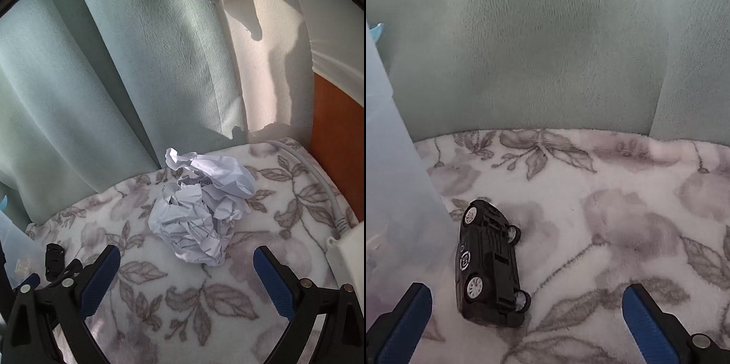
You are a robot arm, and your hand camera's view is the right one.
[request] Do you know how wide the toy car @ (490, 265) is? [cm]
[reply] Approximately 3.3 cm.
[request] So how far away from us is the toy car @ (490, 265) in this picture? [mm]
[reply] Approximately 132 mm.
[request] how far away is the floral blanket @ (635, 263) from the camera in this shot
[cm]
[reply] Approximately 13.1 cm.
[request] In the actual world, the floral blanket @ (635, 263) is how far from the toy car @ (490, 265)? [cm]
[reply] Approximately 7.6 cm.
